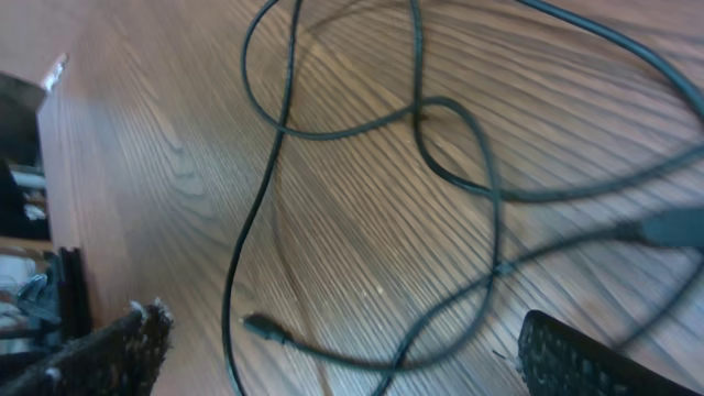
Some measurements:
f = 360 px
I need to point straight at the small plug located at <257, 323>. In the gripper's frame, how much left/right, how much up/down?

left: 0.061m and down: 0.103m

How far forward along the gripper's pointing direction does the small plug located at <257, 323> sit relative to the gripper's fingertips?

0.107m

